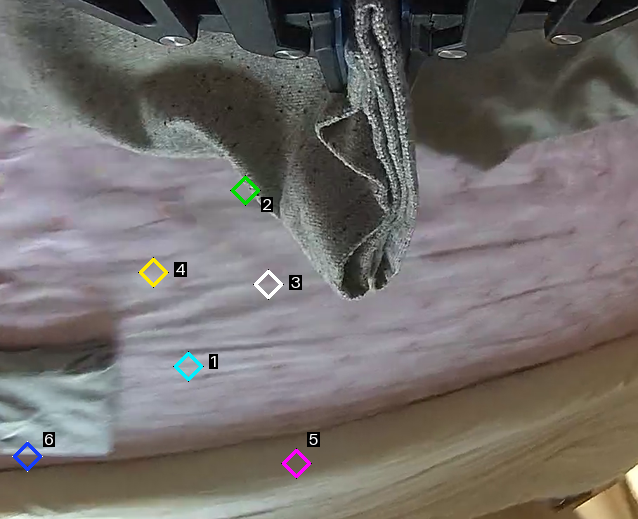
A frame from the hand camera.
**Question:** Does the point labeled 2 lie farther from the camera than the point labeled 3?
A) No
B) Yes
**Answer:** A

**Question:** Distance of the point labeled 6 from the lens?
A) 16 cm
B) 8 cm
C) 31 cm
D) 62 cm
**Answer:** D

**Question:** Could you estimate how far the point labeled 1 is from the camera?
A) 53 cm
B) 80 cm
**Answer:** A

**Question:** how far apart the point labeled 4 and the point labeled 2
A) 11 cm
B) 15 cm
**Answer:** A

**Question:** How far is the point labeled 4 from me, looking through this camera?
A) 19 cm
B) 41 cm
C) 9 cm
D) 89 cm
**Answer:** B

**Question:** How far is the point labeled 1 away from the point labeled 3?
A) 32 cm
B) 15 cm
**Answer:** B

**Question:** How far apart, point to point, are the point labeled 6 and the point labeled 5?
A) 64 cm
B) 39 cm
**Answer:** B

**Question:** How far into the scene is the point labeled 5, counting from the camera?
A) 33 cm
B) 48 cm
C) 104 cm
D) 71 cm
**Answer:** D

